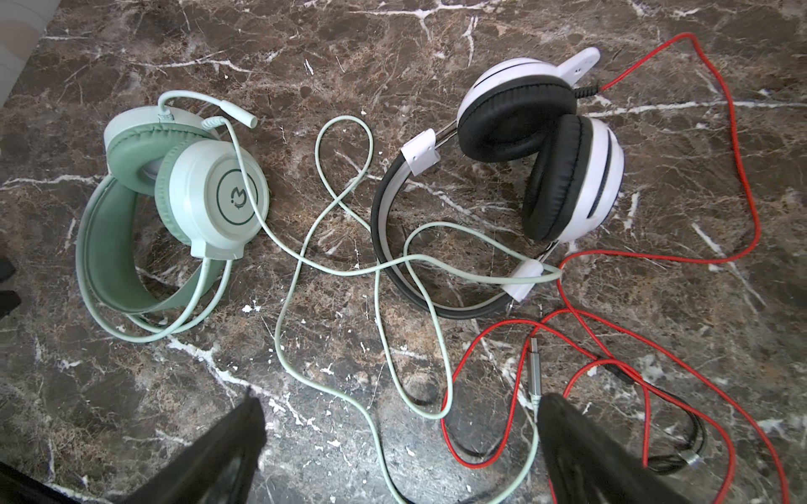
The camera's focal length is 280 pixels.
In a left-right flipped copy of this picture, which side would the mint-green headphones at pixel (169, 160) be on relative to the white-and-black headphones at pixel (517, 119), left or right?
Right.

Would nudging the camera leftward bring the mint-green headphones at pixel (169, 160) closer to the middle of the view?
Yes.

